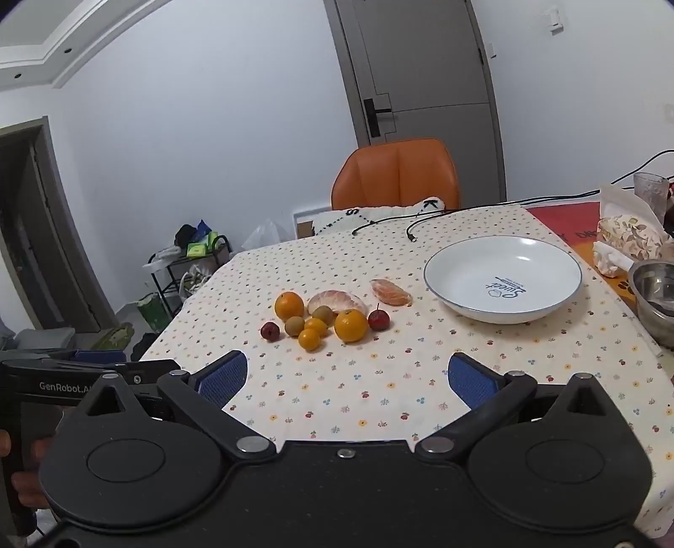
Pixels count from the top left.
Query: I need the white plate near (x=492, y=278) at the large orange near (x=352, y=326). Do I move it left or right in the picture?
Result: Left.
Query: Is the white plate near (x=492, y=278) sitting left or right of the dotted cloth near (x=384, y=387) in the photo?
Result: Right.
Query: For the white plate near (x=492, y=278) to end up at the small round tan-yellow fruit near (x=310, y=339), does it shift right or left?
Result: Left.
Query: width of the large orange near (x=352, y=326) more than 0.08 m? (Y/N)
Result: N.
